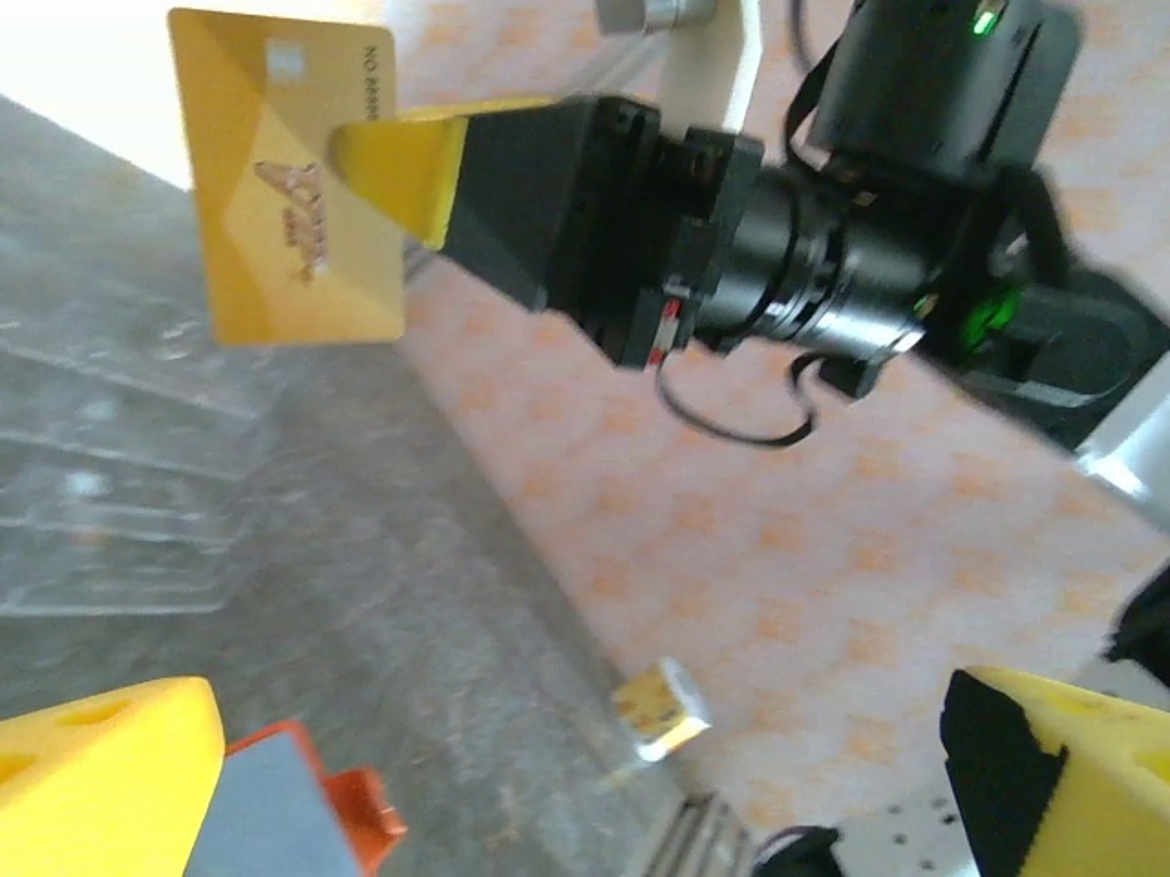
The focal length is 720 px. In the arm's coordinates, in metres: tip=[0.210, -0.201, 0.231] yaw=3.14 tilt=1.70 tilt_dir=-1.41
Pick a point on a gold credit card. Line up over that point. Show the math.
Gold credit card: pixel (302, 260)
Spot straight below the gripper: below the picture
Offset right in the picture ≈ -0.096 m
Offset up in the picture ≈ 0.125 m
Picture right, in the arm's axes = (cos(yaw), sin(yaw)) = (cos(3.14), sin(3.14)) = (-1.000, 0.002)
Picture up, in the arm's axes = (-sin(yaw), cos(yaw)) = (-0.002, -1.000)
Move = offset right * picture right + offset up * picture up = -0.096 * (-1.000, 0.002) + 0.125 * (-0.002, -1.000) = (0.096, -0.125) m
Goal = tip + move = (0.210, -0.201) + (0.096, -0.125) = (0.306, -0.326) m
Distance to move = sqrt(0.096^2 + (-0.125)^2) = 0.158 m
Already lined up (within 0.02 m)? 0.158 >= 0.02, so no
